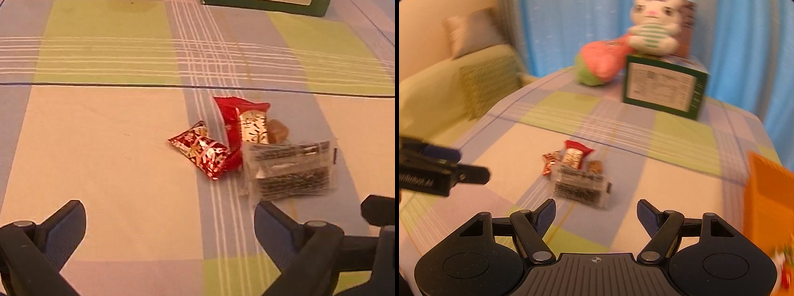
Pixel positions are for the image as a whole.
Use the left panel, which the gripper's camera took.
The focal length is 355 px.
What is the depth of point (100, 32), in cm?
40.1
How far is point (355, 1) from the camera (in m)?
0.60
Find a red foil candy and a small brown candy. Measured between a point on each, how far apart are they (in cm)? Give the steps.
Red foil candy: at (204, 150), depth ≈ 28.2 cm
Small brown candy: at (277, 129), depth ≈ 30.9 cm
Gap in the image plane ≈ 7.1 cm
Depth gap = 30.9 - 28.2 = 2.7 cm
Straight-line distance = sqrt(gap in the image plane^2 + depth gap^2) = sqrt(7.1^2 + 2.7^2) = 7.6 cm
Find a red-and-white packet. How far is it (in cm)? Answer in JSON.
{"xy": [244, 119], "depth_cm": 28.2}
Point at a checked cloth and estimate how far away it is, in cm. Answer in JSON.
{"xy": [85, 115], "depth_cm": 31.1}
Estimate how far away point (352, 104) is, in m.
0.37
